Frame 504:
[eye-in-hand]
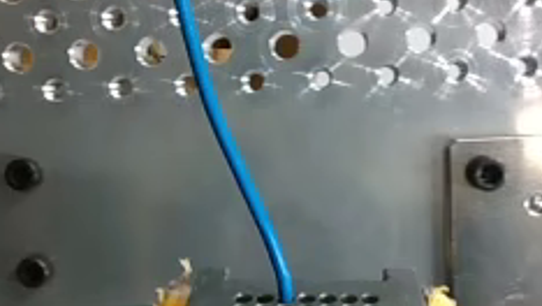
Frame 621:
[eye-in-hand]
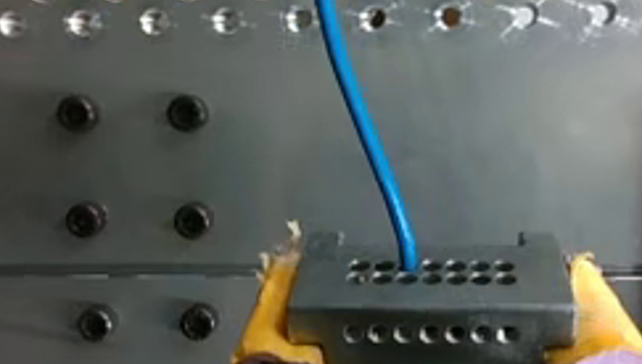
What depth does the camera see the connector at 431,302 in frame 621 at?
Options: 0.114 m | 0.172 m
0.114 m
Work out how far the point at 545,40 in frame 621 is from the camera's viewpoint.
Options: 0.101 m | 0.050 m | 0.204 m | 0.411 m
0.204 m
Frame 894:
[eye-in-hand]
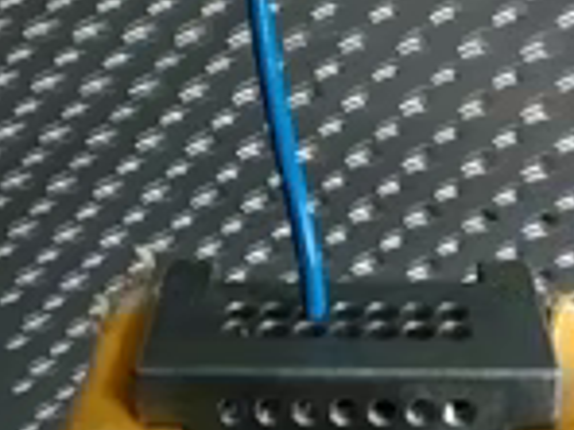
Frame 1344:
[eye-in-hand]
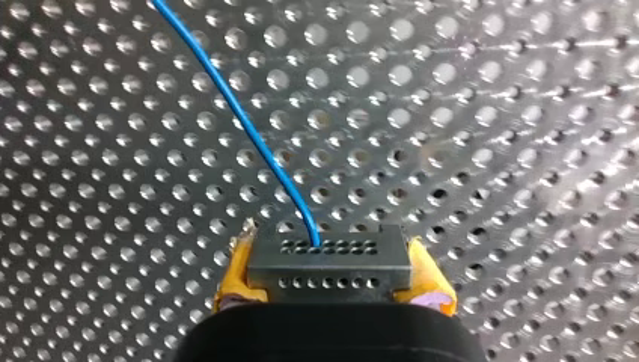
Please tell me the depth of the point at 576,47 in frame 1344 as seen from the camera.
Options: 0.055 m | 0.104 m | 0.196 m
0.196 m
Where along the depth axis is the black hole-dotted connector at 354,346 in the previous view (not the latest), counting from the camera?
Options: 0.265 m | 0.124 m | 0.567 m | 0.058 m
0.124 m
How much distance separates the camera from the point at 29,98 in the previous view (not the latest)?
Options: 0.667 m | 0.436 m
0.436 m
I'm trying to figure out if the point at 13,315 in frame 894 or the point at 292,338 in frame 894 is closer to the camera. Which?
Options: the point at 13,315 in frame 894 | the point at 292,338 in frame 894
the point at 292,338 in frame 894
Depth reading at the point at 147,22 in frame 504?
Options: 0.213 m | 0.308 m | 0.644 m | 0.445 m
0.213 m
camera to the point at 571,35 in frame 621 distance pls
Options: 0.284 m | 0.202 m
0.202 m
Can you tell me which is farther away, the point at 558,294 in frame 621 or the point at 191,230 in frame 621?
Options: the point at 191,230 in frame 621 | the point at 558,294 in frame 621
the point at 191,230 in frame 621
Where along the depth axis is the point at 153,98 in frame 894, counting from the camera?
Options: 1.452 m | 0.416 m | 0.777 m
0.416 m
